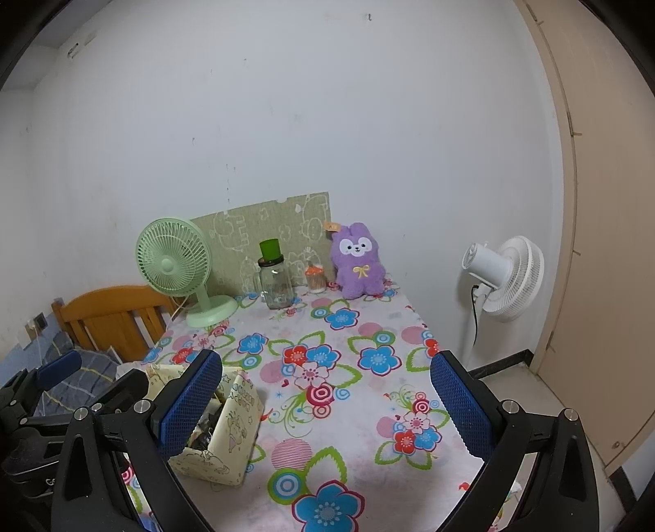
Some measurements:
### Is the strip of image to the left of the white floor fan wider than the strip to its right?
Yes

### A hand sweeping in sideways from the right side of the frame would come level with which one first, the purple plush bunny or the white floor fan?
The white floor fan

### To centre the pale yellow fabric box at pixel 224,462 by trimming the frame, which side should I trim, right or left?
Right

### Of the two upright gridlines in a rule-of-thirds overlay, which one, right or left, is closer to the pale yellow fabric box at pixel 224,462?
Left

